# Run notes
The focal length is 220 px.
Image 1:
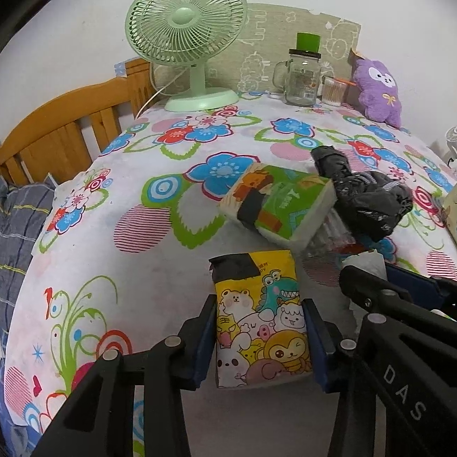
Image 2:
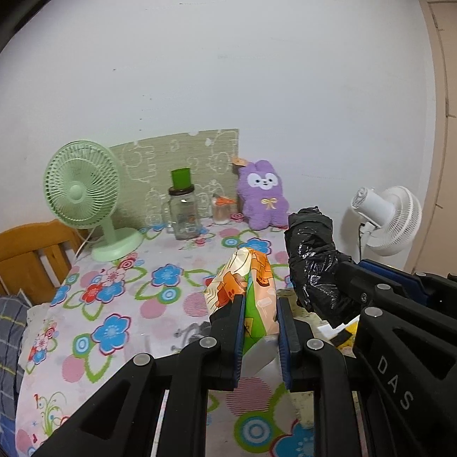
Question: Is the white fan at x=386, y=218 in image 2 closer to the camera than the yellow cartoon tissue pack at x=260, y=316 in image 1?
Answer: Nope

